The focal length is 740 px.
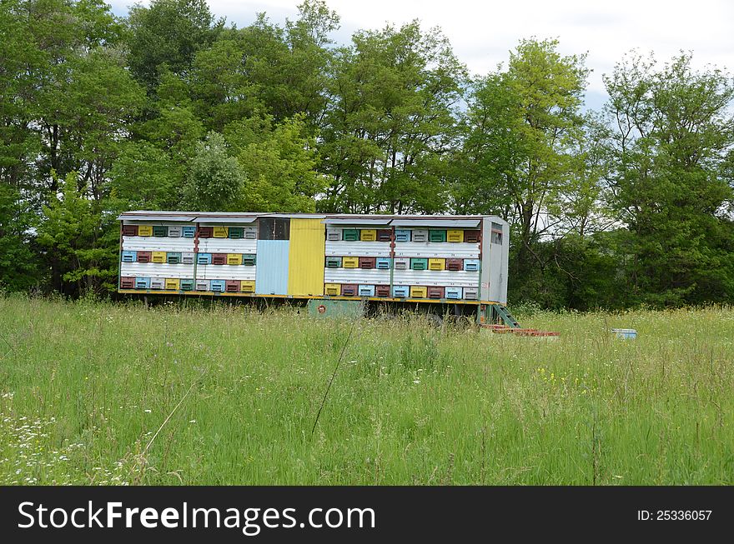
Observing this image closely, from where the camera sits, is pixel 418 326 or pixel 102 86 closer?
pixel 418 326

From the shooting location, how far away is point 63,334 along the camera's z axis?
11.2m

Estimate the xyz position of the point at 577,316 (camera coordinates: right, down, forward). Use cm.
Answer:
(745, 156, 2625)

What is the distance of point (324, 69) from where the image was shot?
132ft

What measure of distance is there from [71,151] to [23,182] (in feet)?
8.07

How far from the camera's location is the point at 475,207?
124ft

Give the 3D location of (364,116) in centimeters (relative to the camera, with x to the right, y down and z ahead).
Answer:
(-15, -780, 3712)

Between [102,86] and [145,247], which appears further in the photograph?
[102,86]

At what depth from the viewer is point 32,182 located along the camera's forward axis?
32.8m

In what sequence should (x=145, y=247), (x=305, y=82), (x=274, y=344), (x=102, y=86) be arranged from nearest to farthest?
(x=274, y=344), (x=145, y=247), (x=102, y=86), (x=305, y=82)

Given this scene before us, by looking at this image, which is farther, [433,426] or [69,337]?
[69,337]

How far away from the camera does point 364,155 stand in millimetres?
37406

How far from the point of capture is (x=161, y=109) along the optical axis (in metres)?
36.0

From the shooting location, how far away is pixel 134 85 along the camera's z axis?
35531mm

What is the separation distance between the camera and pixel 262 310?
20.8 meters

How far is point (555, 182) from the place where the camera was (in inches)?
1462

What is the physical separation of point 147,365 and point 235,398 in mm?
1700

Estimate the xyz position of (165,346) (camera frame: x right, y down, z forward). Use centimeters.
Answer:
(-271, 100, 997)

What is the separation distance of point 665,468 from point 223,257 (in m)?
18.2

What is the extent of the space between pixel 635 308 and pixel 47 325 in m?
30.0

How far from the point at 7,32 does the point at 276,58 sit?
14.2 metres

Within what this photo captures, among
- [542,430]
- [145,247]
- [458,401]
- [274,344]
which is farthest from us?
[145,247]

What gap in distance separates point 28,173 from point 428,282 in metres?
20.6
